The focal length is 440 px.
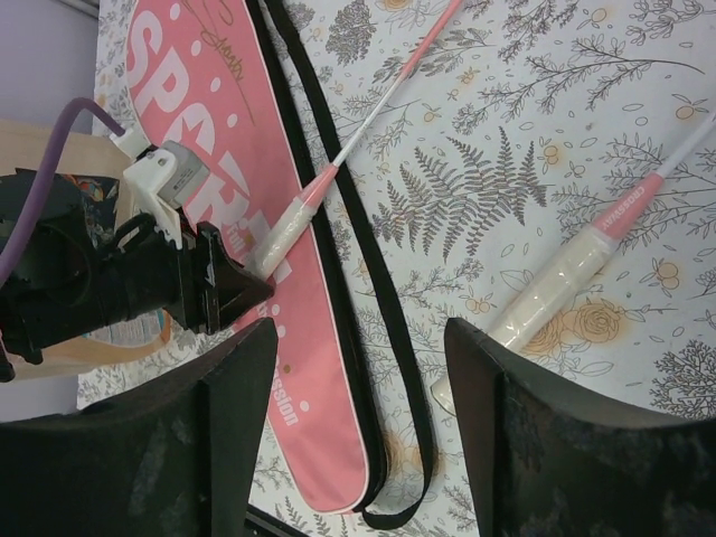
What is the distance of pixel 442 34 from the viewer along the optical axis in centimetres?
36.1

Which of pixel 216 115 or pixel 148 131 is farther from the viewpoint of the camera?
pixel 148 131

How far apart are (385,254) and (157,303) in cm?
19.4

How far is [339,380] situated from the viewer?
0.39 m

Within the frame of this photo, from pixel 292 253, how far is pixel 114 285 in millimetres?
165

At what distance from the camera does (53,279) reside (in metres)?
0.28

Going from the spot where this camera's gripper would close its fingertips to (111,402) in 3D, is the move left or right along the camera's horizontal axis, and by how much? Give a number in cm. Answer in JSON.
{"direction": "left", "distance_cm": 4.5}

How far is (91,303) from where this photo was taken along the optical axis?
31.1 cm

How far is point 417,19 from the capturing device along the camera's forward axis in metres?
0.38

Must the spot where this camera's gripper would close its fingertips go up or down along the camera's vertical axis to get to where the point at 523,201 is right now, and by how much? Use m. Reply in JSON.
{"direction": "up", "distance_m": 0.072}

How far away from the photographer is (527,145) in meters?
0.32

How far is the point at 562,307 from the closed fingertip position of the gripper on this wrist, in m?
0.19

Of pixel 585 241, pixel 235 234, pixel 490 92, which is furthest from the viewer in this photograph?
pixel 235 234

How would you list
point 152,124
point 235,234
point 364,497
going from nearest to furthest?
point 364,497 → point 235,234 → point 152,124

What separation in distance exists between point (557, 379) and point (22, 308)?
12.75 inches

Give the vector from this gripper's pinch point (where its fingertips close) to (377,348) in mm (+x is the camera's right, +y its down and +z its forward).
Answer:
(15, 47, 240)

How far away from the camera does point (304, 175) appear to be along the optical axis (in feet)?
1.43

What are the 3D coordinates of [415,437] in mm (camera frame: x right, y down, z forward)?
(44, 138, 366)

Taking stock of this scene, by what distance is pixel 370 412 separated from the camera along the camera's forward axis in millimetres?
378

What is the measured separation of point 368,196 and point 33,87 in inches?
26.17

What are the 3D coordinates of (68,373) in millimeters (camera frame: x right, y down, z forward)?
(-418, 142, 617)

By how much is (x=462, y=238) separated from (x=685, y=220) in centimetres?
14.4

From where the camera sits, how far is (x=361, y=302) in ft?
1.31

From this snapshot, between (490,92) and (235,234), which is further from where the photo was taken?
(235,234)

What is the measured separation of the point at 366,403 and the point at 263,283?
153 millimetres

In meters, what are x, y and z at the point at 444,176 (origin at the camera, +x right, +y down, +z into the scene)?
(0.067, -0.079, 0.357)

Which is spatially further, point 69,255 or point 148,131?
point 148,131
